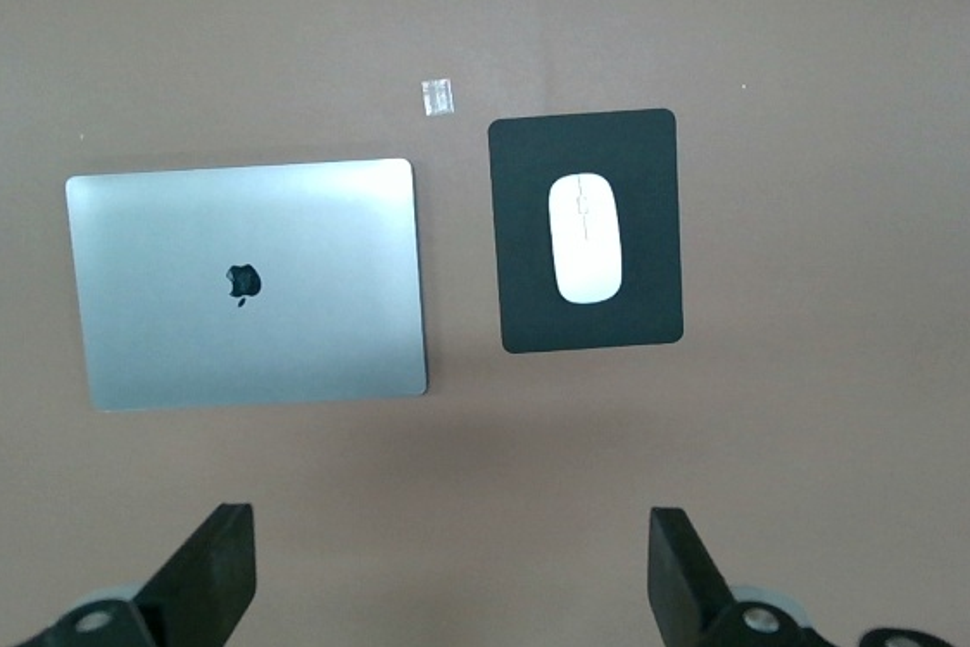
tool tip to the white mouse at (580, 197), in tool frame 8.3 centimeters right / 8.8 centimeters up / 42.3 centimeters forward
